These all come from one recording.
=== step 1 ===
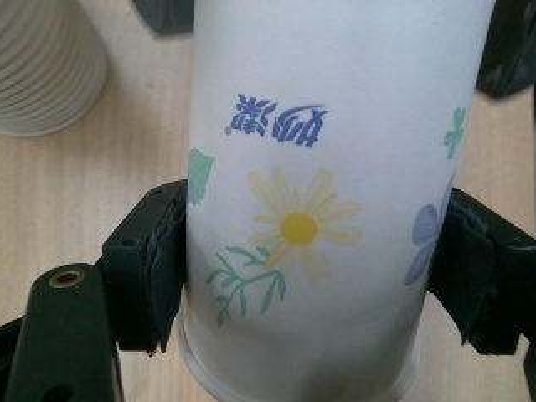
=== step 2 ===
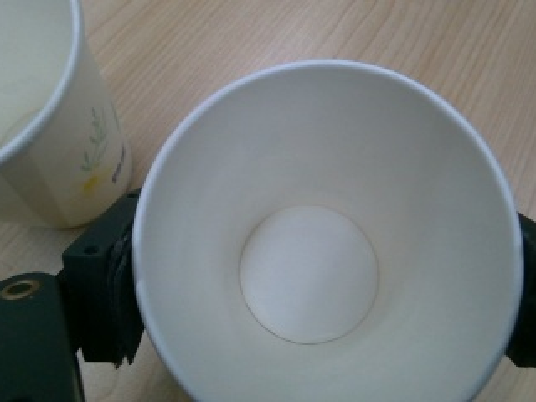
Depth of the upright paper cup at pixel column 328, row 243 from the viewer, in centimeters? ~12.9 centimeters
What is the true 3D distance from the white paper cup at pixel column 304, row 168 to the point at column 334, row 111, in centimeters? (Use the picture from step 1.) ~1.1 centimeters
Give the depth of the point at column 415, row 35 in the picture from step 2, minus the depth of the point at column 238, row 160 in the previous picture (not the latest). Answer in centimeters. 11.6 centimeters
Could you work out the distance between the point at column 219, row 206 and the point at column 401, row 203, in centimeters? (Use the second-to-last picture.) ~3.4 centimeters
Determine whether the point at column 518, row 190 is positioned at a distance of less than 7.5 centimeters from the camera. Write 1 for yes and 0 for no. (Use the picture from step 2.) 0
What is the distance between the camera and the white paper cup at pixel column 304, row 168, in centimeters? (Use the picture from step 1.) ~6.2 centimeters
